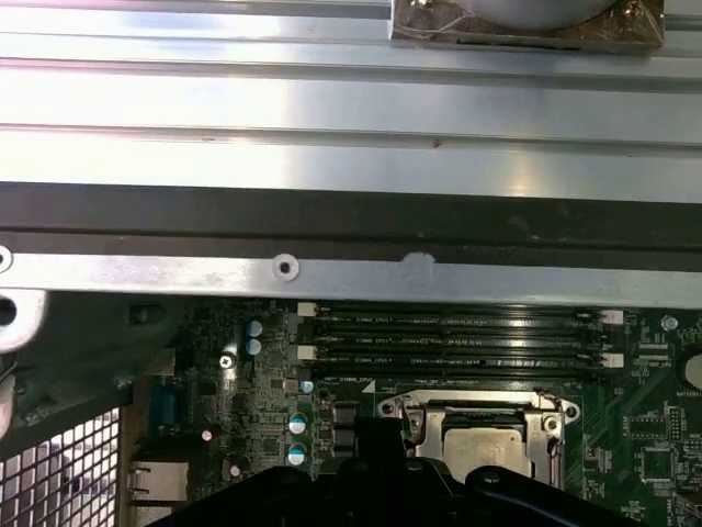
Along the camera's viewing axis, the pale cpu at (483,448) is 8.3 in out.
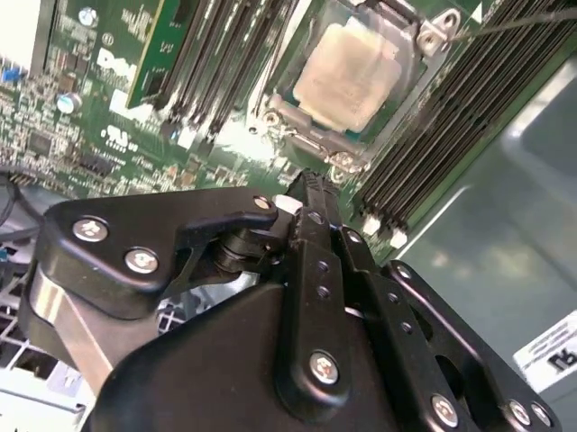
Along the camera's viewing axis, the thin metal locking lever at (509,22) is 6.5 in out.
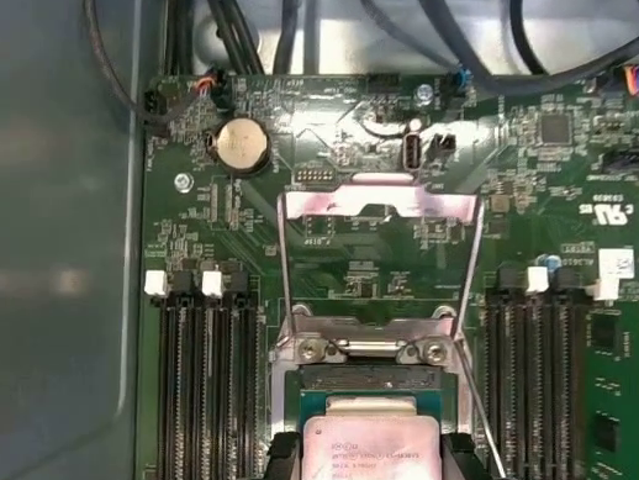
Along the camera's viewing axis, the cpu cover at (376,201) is 7.4 in out.
